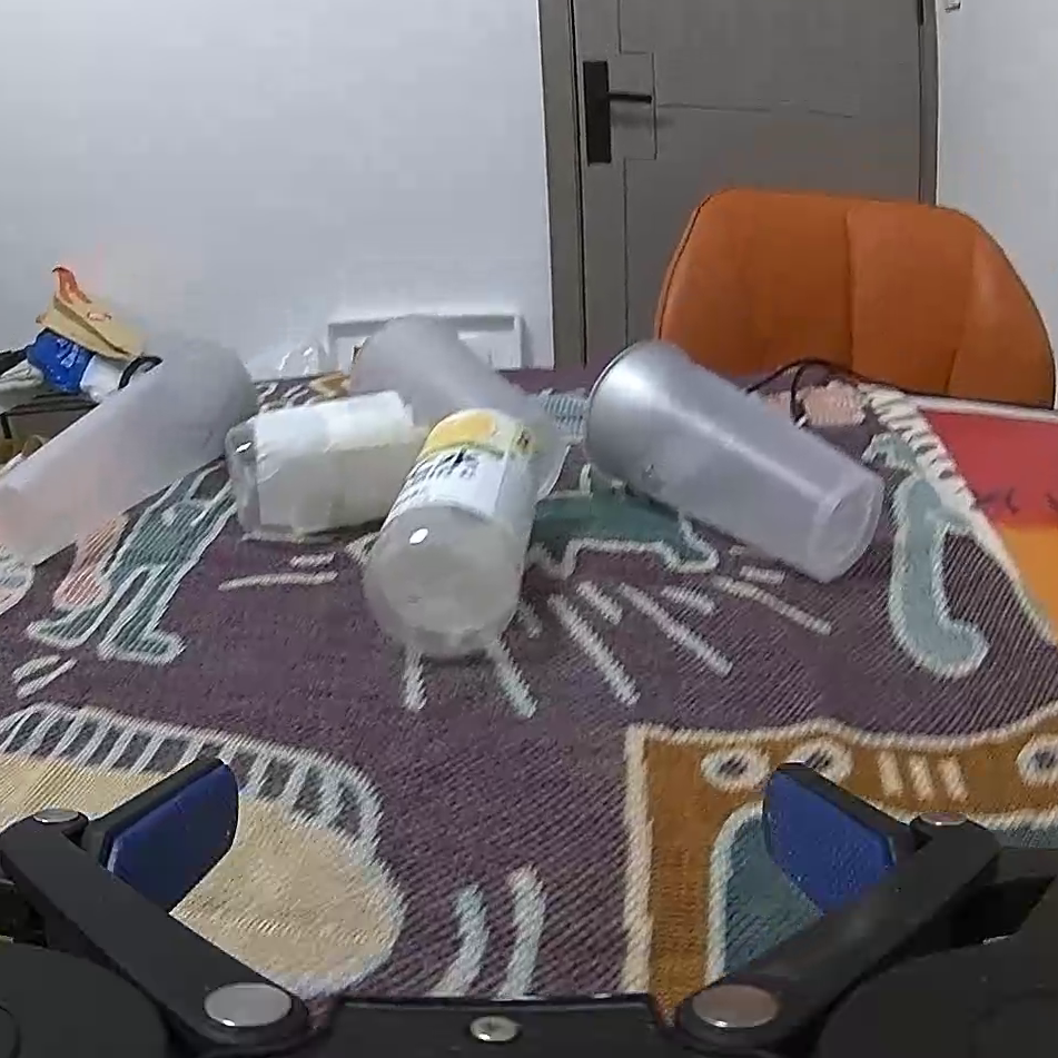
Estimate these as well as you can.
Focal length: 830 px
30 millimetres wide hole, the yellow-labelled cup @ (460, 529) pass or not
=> no
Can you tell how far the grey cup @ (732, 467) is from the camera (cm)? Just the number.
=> 38.2
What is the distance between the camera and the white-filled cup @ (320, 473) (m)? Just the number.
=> 0.410
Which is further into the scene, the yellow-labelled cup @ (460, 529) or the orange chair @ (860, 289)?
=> orange chair
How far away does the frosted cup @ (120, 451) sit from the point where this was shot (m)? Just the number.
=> 0.450
